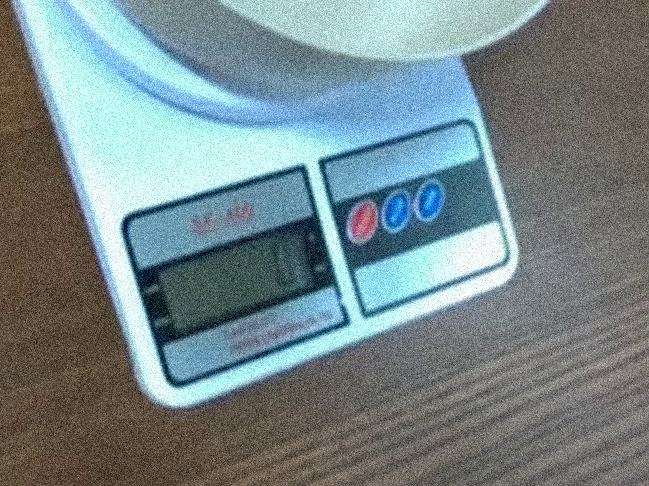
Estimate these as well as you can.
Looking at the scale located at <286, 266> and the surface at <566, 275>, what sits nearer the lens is the scale located at <286, 266>.
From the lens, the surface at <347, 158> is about 32.4 centimeters away.
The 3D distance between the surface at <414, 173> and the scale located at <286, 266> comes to 6.1 centimeters.
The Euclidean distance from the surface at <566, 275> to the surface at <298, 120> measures 13.5 centimeters.
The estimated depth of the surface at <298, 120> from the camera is 31.6 centimeters.
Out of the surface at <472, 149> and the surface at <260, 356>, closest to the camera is the surface at <260, 356>.
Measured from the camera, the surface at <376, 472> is 32.8 centimeters away.
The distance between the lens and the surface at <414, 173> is 33.8 centimeters.
